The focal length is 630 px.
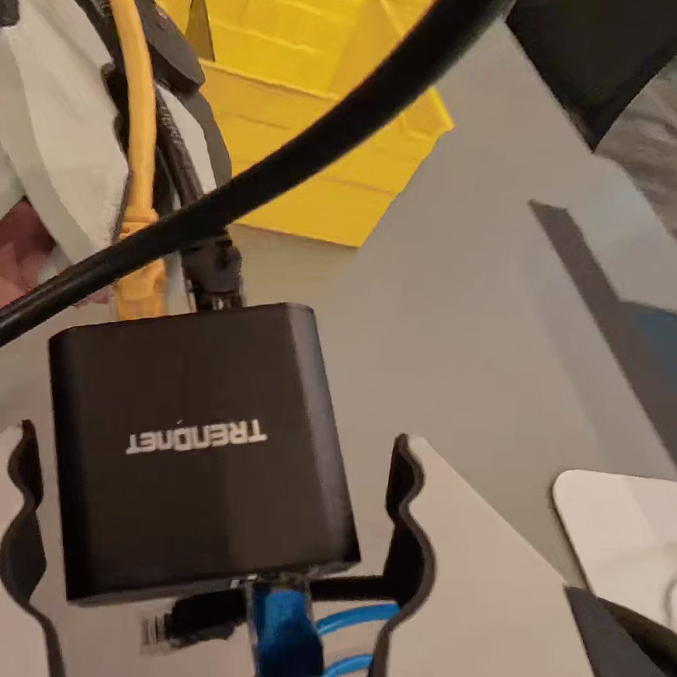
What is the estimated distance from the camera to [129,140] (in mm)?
145

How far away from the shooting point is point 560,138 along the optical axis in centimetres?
86.5

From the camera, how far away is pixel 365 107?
9.2 centimetres

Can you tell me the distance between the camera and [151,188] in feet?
0.469

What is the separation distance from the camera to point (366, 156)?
458 mm

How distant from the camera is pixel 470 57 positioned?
3.121 feet

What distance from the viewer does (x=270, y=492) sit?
103mm
